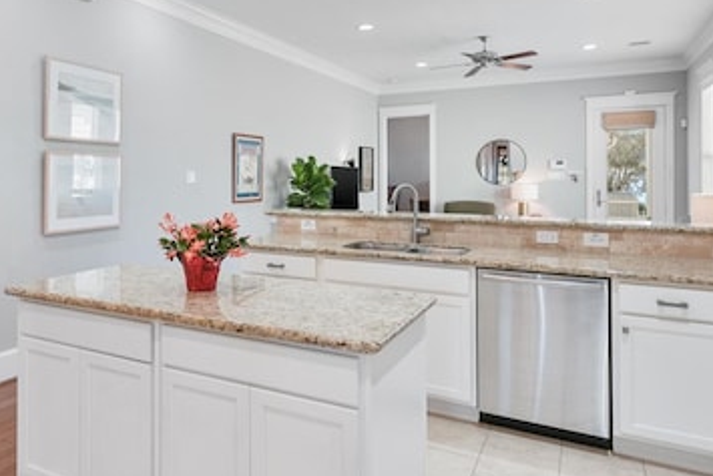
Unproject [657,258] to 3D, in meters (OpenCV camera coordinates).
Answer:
(1.54, 0.08, 3.26)

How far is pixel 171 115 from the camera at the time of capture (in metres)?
4.35

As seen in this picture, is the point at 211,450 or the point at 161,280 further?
the point at 161,280

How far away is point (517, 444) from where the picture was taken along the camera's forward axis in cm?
305

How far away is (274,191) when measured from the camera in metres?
5.96

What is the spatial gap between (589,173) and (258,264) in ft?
18.8

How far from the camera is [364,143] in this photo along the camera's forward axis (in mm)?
8324

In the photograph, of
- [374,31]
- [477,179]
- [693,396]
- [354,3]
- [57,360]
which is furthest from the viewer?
[477,179]

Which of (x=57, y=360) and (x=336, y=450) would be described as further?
(x=57, y=360)

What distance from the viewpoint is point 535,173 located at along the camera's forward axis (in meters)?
8.13

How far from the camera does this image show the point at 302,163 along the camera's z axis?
6049 mm

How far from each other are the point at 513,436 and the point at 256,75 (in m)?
3.98

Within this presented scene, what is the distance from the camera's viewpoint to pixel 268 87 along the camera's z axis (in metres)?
5.72

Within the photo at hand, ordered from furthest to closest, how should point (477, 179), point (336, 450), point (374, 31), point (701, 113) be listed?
point (477, 179) > point (701, 113) > point (374, 31) > point (336, 450)

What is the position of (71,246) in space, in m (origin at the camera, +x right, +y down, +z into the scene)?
(-1.92, 0.06, 3.54)

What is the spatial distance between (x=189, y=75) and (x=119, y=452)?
135 inches

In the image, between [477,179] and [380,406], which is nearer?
[380,406]

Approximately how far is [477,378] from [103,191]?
2660mm

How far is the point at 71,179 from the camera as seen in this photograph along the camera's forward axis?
3.47 metres

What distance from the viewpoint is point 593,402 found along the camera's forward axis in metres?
2.98

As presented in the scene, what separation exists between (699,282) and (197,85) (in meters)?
3.74

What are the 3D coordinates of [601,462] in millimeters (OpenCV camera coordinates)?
(1081, 1006, 2921)

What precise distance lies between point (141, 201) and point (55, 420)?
2.37 metres
